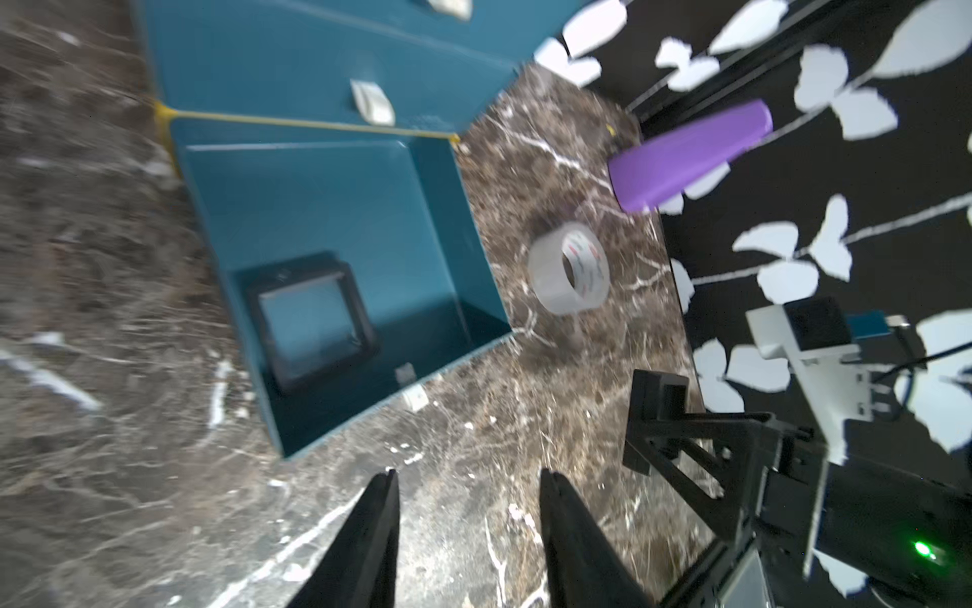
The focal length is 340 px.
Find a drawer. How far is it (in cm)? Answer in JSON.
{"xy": [251, 58], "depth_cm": 15.5}
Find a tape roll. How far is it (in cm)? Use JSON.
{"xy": [568, 290], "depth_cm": 38.1}
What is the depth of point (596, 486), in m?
0.40
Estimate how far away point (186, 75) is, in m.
0.15
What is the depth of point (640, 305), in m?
0.55
